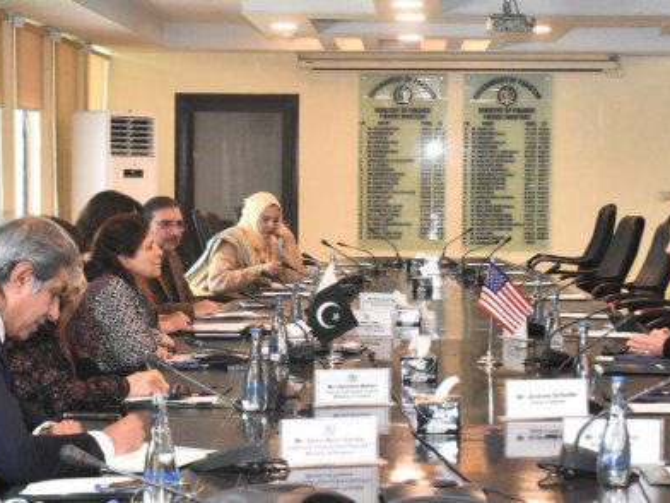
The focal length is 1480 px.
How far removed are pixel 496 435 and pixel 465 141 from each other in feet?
31.9

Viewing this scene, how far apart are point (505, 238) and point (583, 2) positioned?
3.70 metres

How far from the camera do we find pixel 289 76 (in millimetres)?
12807

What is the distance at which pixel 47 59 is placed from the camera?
10901mm

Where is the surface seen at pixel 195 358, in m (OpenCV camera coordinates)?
(-0.42, 0.32, 4.53)

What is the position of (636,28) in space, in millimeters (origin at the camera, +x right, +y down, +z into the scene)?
(2384, -1765, 11593)

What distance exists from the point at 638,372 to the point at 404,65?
337 inches

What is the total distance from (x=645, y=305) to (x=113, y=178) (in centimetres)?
516

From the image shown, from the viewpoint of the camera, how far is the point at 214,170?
42.5 feet

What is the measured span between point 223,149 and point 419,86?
1794 millimetres

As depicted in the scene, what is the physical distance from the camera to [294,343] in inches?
183

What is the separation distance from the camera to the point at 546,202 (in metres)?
12.8

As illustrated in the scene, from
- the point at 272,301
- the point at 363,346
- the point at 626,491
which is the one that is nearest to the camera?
the point at 626,491

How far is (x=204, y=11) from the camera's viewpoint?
10972 mm

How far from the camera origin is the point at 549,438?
316cm

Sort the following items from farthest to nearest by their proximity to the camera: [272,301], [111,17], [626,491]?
[111,17]
[272,301]
[626,491]

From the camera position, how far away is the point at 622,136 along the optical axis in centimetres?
1264

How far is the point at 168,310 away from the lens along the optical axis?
235 inches

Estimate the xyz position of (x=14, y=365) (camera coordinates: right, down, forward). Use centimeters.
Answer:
(-77, 27, 363)

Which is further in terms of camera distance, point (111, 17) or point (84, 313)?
point (111, 17)

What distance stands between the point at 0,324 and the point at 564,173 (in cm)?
1009

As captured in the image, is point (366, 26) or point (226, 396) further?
point (366, 26)

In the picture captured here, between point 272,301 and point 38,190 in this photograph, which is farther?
point 38,190
